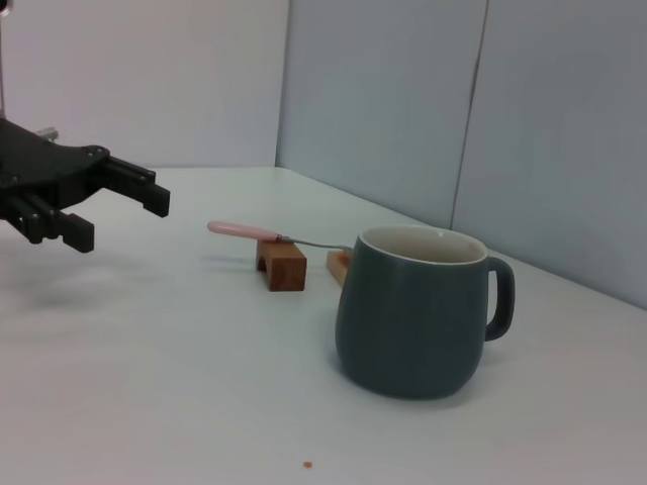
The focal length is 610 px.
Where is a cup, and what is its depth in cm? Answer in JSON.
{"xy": [411, 330], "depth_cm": 34.7}
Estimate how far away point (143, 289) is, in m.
0.476
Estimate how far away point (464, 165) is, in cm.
73.1
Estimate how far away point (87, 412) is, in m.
0.317
